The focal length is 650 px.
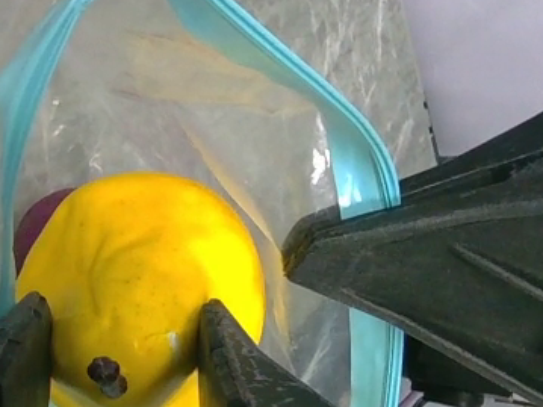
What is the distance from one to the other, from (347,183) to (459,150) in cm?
68.0

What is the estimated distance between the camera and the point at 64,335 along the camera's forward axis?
0.435ft

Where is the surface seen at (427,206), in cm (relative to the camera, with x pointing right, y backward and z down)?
(3.3, -15.0, 0.1)

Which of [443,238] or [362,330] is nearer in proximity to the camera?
[443,238]

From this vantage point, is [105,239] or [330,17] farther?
[330,17]

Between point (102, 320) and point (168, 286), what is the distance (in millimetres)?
16

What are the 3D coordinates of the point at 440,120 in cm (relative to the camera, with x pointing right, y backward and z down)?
(18.8, -79.6, -9.5)

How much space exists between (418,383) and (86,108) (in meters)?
0.339

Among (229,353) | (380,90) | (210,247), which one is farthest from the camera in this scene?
(380,90)

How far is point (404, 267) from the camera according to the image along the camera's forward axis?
15.4cm

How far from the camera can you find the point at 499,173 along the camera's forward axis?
15.7cm

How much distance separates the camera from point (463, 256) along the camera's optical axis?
153mm

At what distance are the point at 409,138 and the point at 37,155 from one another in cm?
44.3

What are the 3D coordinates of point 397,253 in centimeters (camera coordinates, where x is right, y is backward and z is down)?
(2.7, -15.2, 1.1)

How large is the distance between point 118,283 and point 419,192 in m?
0.070

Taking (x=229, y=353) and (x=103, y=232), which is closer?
(x=229, y=353)

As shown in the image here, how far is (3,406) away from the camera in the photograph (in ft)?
0.303

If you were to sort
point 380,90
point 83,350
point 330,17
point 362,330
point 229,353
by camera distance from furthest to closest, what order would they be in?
1. point 380,90
2. point 330,17
3. point 362,330
4. point 83,350
5. point 229,353

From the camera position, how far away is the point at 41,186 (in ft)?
1.190

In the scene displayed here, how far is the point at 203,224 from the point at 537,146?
0.077 metres

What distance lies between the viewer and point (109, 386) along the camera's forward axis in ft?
0.422

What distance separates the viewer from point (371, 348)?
17.9 cm

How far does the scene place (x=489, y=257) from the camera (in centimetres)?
15.6
